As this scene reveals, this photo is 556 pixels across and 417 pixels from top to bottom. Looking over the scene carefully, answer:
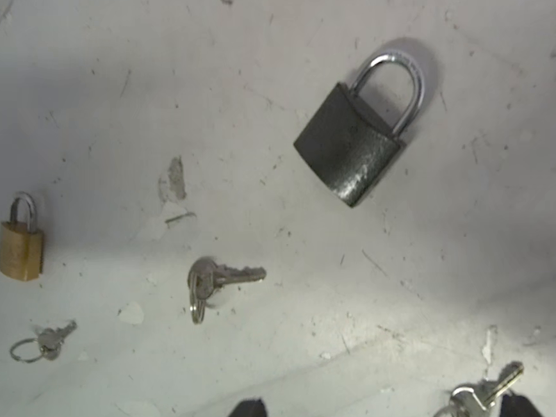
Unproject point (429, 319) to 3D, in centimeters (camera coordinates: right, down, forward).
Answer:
(5.4, 3.7, 14.9)

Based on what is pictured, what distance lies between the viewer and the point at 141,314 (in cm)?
23.3

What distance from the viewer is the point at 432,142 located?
14.0 centimetres

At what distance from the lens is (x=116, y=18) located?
22.0 cm

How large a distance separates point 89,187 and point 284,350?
0.128 m

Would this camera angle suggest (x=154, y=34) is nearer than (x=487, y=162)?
No

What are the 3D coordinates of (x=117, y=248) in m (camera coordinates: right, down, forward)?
(-0.074, 0.017, 0.238)

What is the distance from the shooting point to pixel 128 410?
0.247m

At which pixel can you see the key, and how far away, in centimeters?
(473, 410), 14.3 centimeters

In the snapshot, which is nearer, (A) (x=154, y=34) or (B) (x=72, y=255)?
(A) (x=154, y=34)

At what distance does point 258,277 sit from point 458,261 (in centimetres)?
8.5

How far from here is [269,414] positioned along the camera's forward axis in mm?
195

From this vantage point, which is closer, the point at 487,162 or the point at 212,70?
the point at 487,162

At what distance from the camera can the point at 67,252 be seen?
260 mm

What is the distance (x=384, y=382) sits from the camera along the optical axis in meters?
0.162

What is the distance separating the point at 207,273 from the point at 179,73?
0.083 m

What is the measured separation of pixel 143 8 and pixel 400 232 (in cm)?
15.1

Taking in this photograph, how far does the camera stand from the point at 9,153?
280 millimetres
